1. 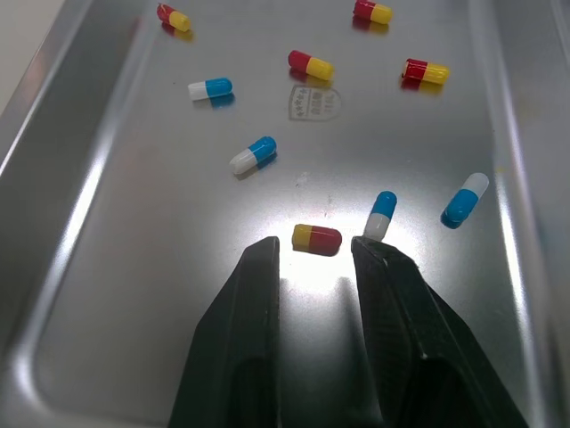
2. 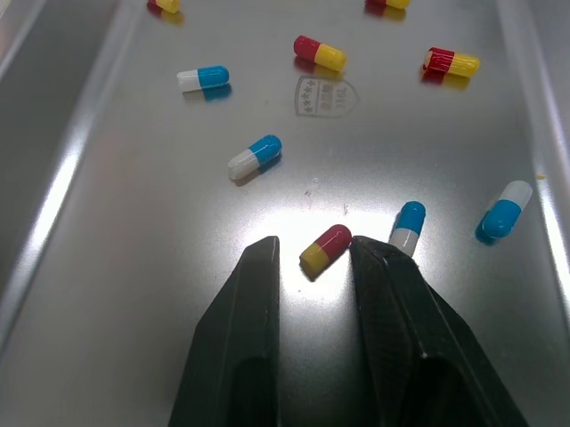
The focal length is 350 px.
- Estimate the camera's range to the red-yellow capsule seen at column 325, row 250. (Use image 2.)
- The range from the camera to the red-yellow capsule seen at column 325, row 250 is 100 millimetres.
